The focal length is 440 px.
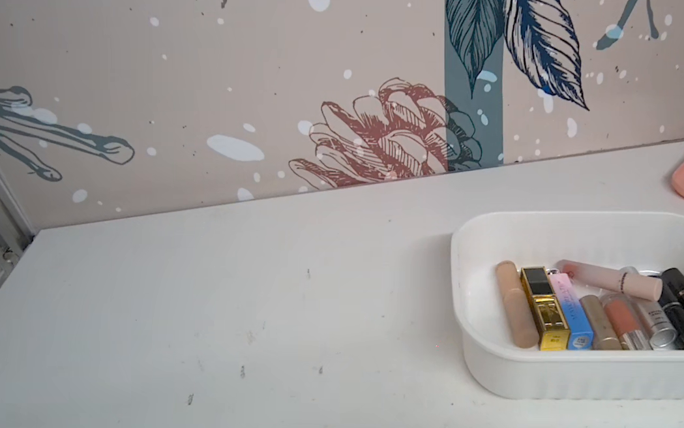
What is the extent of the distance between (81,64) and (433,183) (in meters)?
0.40

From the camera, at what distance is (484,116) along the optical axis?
60.7cm

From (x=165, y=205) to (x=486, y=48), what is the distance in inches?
18.06

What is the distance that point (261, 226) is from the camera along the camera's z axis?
543 millimetres

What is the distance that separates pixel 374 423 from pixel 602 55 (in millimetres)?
558

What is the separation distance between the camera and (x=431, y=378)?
0.34 m

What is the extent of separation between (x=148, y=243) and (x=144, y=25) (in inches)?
8.56

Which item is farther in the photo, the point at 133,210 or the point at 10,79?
the point at 133,210

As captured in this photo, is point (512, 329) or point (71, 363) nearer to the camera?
point (512, 329)

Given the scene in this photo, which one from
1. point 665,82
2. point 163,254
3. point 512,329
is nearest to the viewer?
point 512,329

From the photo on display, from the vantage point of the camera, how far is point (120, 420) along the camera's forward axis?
360 millimetres

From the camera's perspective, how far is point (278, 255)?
1.620 ft

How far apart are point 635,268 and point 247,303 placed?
0.37 metres

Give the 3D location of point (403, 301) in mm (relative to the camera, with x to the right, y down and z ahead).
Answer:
(59, 78, 410)

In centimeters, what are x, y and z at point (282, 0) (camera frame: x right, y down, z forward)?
(-5.9, -22.1, 53.1)

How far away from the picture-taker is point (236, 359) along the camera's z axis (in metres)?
0.39

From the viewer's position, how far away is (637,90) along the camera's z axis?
0.60 m

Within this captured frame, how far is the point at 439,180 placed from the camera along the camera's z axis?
58.0 cm

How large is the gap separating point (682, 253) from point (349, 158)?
1.367 feet

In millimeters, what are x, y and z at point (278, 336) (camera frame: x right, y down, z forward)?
(-52, 101, 401)

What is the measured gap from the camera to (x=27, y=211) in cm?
61.8

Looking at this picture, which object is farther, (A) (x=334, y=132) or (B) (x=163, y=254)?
(A) (x=334, y=132)

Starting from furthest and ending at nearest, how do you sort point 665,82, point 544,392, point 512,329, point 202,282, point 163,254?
point 665,82 → point 163,254 → point 202,282 → point 512,329 → point 544,392
